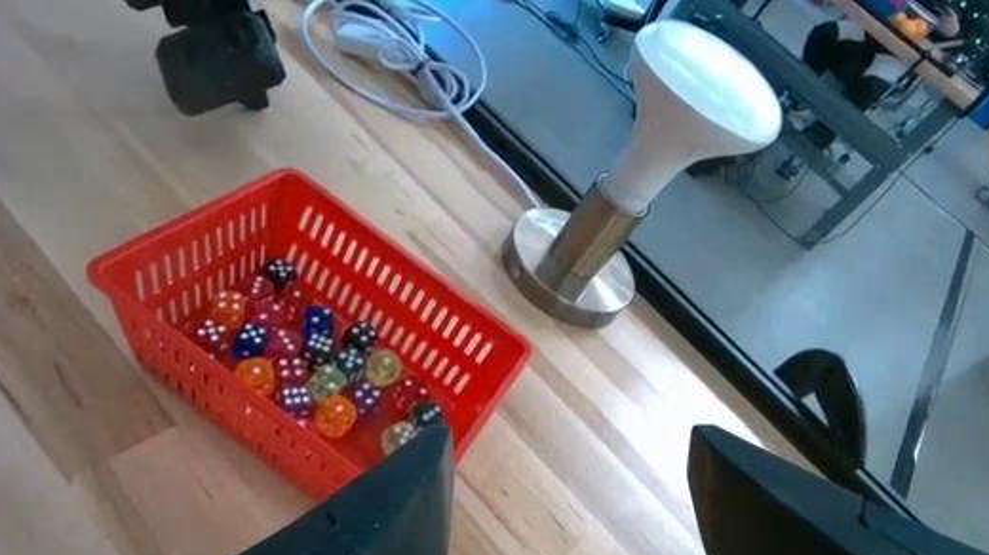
After flipping this image so top swaps with bottom, is the dice at [253, 335] on the right or left?
Answer:
left
Seen from the camera, is the motion right or left when the hand shifts sideways from where the lamp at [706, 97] is to where the orange die at [339, 411] is?
Answer:
left
Suppose the frame were flipped horizontally; would the orange die at [339, 411] then be leftward of the lamp?
Answer:
no
When handing tools across in bottom-to-top image order, which of the lamp or the dice at [253, 335] passes over first?
Answer:
the dice
